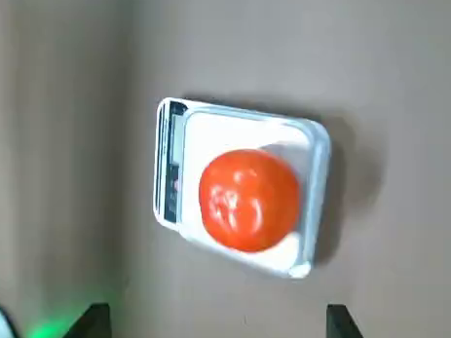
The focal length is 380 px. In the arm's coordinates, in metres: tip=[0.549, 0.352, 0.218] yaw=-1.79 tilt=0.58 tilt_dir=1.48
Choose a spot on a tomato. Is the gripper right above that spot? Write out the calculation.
Tomato: pixel (250, 192)
Going straight down, the gripper lands at: (365, 200)
Error right in the picture ≈ -0.059 m
Error up in the picture ≈ 0.020 m
Picture right, in the arm's axes = (cos(yaw), sin(yaw)) = (cos(-1.79), sin(-1.79)) = (-0.217, -0.976)
Picture up, in the arm's axes = (-sin(yaw), cos(yaw)) = (0.976, -0.217)
Move = error right × picture right + error up × picture up = -0.059 × (-0.217, -0.976) + 0.020 × (0.976, -0.217) = (0.032, 0.053) m
Goal = tip + move = (0.549, 0.352) + (0.032, 0.053) = (0.581, 0.405) m
Distance to move = √(0.032² + 0.053²) = 0.062 m
Lined up (within 0.02 m)? 0.062 ≥ 0.02, so no
